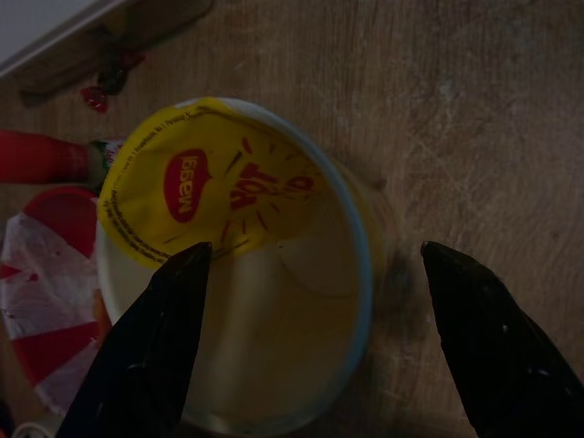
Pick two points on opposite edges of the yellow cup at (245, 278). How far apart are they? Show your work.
Physical size: about 9.1 cm
Edges: (105, 180), (360, 358)
Apparent size = sqrt((360 - 105)^2 + (358 - 180)^2) = 311 px
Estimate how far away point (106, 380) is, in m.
0.063
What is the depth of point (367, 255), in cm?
9.2
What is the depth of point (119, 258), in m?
0.132
